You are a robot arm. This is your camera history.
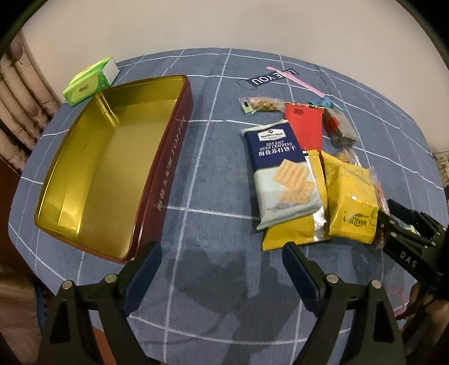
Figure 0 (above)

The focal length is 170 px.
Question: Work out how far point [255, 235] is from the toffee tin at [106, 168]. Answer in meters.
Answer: 0.203 meters.

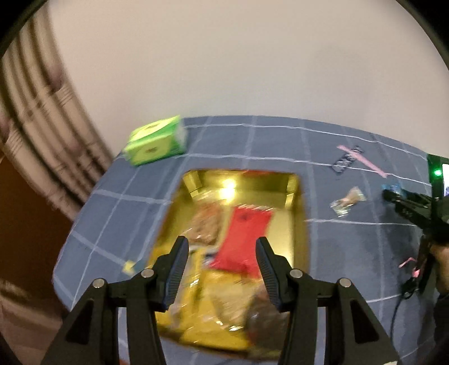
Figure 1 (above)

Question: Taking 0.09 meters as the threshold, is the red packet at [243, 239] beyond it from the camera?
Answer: Yes.

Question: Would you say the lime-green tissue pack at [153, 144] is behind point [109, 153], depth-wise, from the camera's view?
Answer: No.

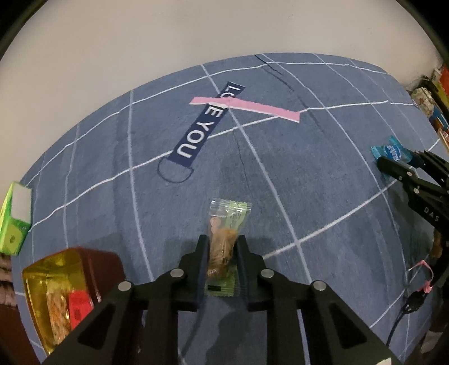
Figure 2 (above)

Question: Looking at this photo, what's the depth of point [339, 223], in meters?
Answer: 0.125 meters.

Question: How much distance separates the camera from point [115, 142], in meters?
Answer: 0.187 meters.

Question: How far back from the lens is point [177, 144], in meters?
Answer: 0.172 meters.

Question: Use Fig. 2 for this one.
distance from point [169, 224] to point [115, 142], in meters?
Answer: 0.139 meters.

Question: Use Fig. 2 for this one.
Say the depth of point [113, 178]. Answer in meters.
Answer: 0.166 meters.

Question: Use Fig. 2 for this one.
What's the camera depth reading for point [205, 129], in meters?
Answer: 0.175 meters.

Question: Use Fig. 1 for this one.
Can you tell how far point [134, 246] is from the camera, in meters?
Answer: 0.250 meters.

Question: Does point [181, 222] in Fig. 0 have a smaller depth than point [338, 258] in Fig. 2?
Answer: No.

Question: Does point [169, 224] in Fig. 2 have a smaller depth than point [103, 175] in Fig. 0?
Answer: Yes.

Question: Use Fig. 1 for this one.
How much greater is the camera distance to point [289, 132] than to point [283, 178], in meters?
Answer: 0.125 meters.

